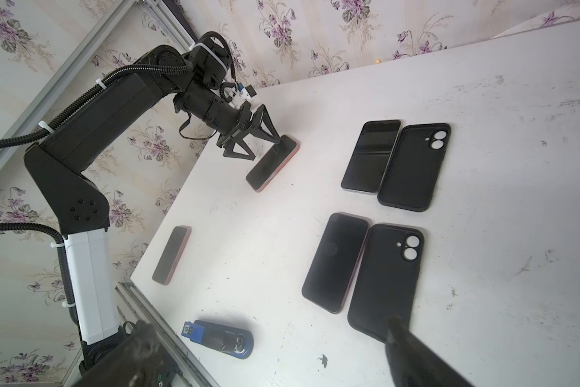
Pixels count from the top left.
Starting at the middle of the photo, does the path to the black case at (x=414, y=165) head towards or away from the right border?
towards
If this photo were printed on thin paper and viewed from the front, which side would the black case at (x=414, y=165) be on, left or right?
right
